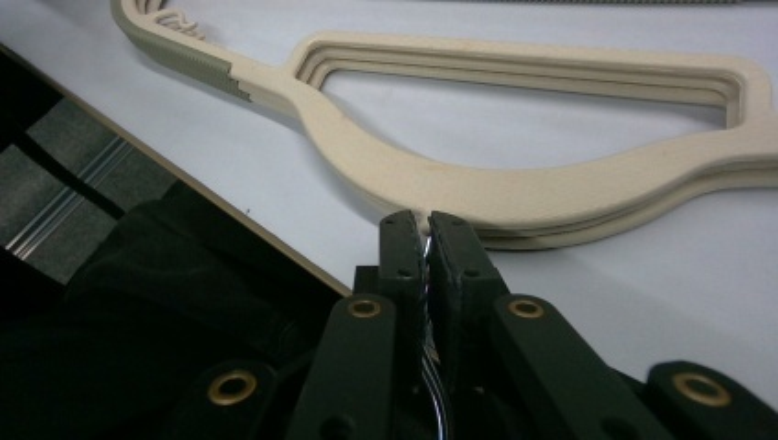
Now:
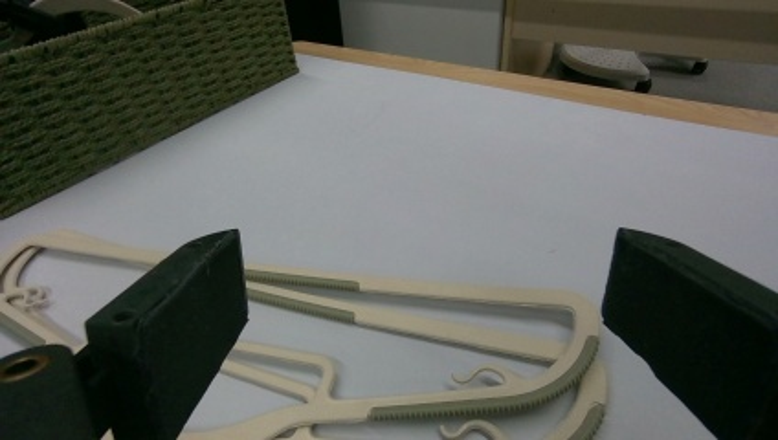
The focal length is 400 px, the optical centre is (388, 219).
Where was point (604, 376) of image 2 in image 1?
out of view
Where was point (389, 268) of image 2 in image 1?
out of view
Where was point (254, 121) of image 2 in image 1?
out of view
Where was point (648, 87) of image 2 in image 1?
out of view
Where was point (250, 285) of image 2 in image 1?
out of view
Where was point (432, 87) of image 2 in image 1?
out of view
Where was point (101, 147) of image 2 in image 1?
out of view
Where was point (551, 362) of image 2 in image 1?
out of view
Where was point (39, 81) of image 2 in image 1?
out of view
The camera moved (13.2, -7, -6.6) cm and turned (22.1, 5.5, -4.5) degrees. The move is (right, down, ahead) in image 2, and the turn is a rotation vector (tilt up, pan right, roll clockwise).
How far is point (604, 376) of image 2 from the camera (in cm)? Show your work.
Same point in image 1: out of view, so can't triangulate
Depth by eye ≈ 19.3 cm
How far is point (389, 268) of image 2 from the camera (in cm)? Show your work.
Same point in image 1: out of view, so can't triangulate
Depth by eye ≈ 26.5 cm
